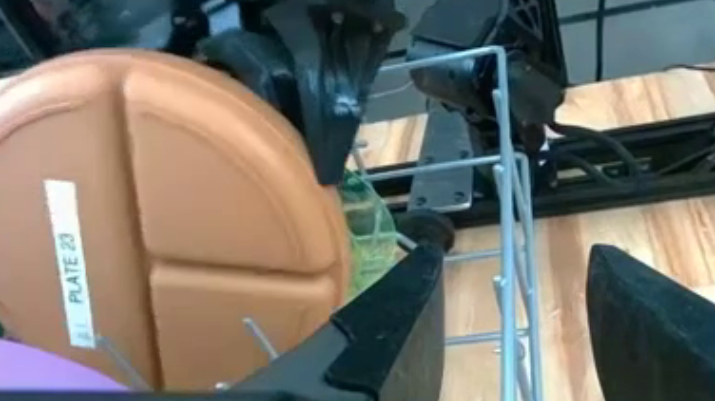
Who's closer to the camera, the spot at (x=288, y=94) or the spot at (x=617, y=295)?
(A) the spot at (x=288, y=94) (B) the spot at (x=617, y=295)
-> B
From the camera's point of view, which is nearer: the spot at (x=624, y=37) or the spot at (x=626, y=183)?
(A) the spot at (x=626, y=183) (B) the spot at (x=624, y=37)
-> A
What's the length of the vector from the spot at (x=626, y=183) to the spot at (x=451, y=278)?
(A) 8 cm (B) 4 cm (C) 15 cm (D) 27 cm
-> C
What's the distance from my viewpoint to the spot at (x=451, y=278)?
(A) 26 cm (B) 44 cm (C) 76 cm
-> B
When you look at this picture and think about how far things are from the camera, which would you say is nearer, the spot at (x=630, y=54) or the spot at (x=548, y=198)?
(A) the spot at (x=630, y=54) (B) the spot at (x=548, y=198)
-> B
What is the direct line distance between the spot at (x=624, y=37) and the spot at (x=288, y=94)?
(A) 205 cm (B) 96 cm (C) 140 cm (D) 300 cm
-> A
If I drew a straight line from the spot at (x=630, y=54) to the spot at (x=548, y=198), how long would it be?
(A) 252 cm (B) 371 cm (C) 171 cm (D) 547 cm
-> C
